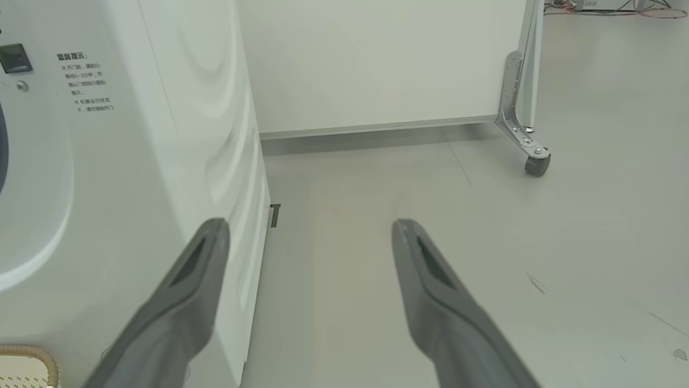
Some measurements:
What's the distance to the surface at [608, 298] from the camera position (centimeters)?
69.6 cm, roughly.
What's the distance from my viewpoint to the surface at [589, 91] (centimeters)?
It's 140.0 cm away.
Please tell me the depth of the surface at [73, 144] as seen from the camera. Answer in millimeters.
Estimated at 317 mm.
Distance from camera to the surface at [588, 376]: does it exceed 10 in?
Yes.
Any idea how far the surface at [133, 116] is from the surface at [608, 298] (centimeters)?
My estimate is 73.4 cm.
